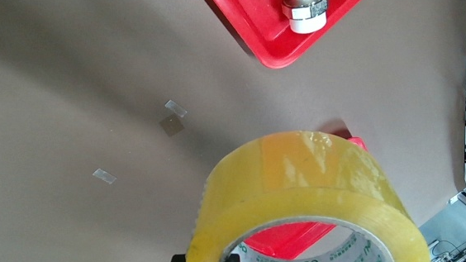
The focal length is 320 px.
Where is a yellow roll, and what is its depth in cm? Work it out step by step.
Pixel: (293, 176)
Edges: (197, 222), (424, 239)
Apparent size = √((424 - 197)² + (239 - 222)²) = 228 px
True size ≈ 9.8 cm
Depth = focal length · true size / apparent size = 320 · 9.8 / 228 = 13.8 cm
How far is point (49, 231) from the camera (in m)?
0.441
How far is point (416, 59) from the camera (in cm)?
53.0
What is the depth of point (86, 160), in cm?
39.3
